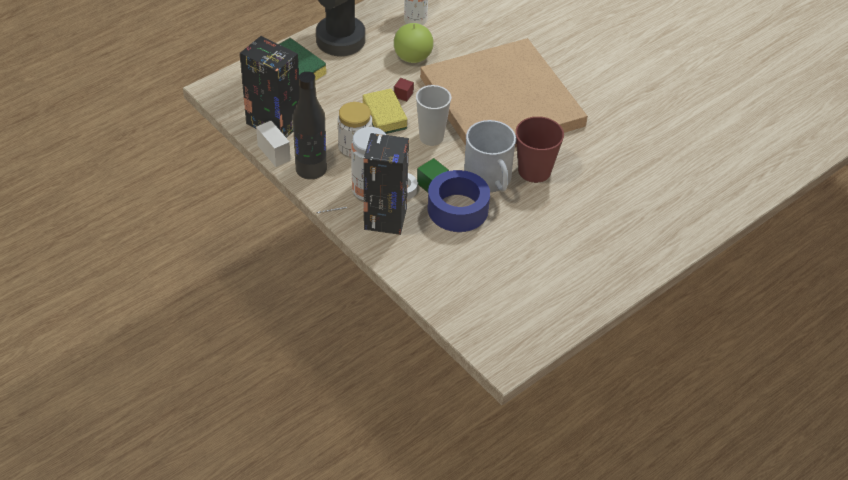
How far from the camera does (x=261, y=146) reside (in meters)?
2.515

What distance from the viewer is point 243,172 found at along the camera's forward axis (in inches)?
139.44

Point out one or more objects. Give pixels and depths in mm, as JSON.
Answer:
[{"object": "mug", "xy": [499, 149], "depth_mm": 2499}]

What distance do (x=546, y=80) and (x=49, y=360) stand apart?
4.504 ft

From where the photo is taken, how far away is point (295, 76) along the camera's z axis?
247.0cm

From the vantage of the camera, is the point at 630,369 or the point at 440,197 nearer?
the point at 440,197

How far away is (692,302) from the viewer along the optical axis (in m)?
3.288

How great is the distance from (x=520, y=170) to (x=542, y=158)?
72 millimetres

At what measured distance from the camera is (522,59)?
268.4cm

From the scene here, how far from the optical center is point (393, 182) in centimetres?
228.9

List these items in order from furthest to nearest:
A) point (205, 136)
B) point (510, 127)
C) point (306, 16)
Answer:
point (306, 16)
point (205, 136)
point (510, 127)

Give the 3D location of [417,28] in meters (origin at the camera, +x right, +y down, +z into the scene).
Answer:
(-0.013, -0.432, 2.666)

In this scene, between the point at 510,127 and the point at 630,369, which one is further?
the point at 630,369

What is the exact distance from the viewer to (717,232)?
2.419m

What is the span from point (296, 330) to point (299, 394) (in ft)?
0.624

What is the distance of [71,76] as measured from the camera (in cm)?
377.8

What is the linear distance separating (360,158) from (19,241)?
1.365m

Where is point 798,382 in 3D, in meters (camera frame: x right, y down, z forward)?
(0.900, 0.342, 3.132)
